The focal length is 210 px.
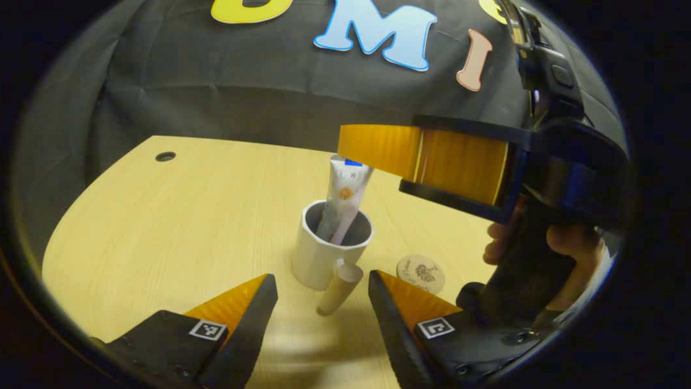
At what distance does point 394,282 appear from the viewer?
13.3cm

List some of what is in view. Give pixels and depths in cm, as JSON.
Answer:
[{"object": "wooden handle", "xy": [338, 279], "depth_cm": 17.7}, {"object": "toothpaste tube", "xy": [343, 194], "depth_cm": 21.9}, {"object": "desk", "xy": [168, 233], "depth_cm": 22.7}, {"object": "round coaster", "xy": [420, 271], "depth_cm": 34.0}, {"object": "white cup", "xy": [323, 256], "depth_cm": 21.1}]

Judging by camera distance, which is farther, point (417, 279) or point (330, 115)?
point (330, 115)

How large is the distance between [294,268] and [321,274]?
0.164ft

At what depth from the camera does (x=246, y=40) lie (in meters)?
0.39

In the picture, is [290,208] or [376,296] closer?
[376,296]

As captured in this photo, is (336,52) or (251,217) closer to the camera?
(251,217)

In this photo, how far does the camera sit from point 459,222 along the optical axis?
1.734ft

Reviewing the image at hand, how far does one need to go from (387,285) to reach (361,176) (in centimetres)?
12.6

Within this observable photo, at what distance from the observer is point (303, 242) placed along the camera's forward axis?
0.725 feet

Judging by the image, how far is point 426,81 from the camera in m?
0.59

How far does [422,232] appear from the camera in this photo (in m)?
0.45

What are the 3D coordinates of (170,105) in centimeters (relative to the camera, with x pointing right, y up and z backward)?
(-58.5, 34.2, -44.9)

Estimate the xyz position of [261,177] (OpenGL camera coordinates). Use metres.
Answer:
(-0.186, 0.044, -0.432)

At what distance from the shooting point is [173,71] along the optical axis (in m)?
0.37

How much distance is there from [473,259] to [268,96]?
763mm

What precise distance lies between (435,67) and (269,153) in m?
0.67

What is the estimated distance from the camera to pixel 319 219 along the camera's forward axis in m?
0.27
